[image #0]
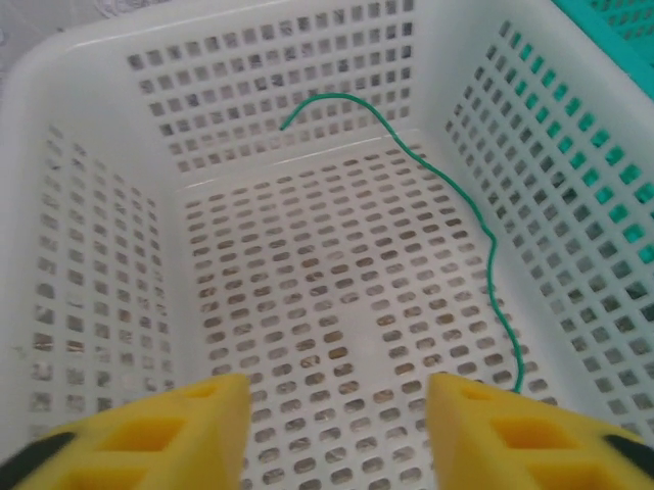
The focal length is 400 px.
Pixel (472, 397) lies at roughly 7.8 centimeters from the camera.
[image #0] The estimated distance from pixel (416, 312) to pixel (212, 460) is 17.3 centimeters.
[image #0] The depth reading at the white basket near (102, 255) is 18.6 centimeters.
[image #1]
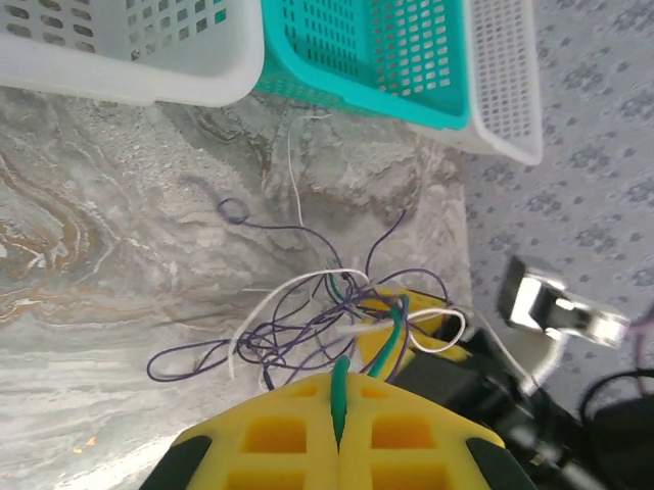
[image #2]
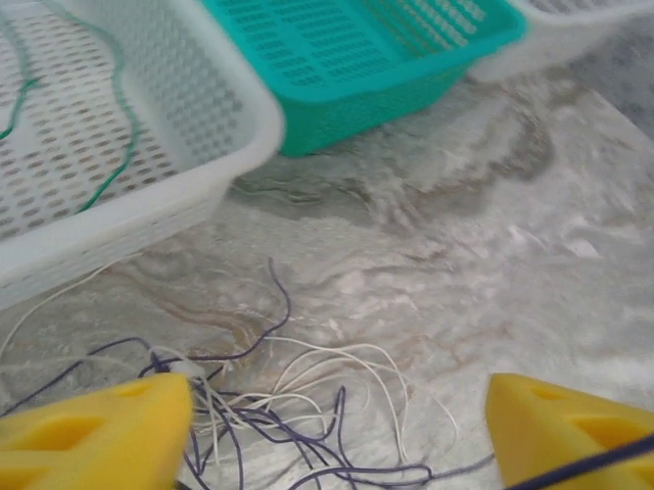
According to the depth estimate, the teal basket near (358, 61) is 42.9 centimeters from the camera.
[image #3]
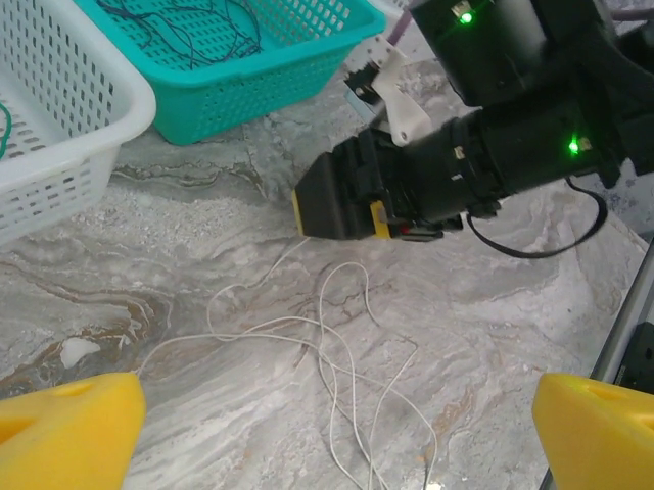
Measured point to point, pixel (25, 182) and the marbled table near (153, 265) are 11.7 centimeters apart.
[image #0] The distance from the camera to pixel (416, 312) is 22.8 centimeters.
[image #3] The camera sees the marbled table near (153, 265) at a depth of 29.9 centimeters.
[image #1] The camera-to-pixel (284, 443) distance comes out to 7.1 centimeters.
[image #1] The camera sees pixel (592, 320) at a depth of 22.1 centimeters.
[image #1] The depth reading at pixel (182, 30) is 22.2 centimeters.
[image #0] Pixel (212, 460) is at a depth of 6.9 centimeters.
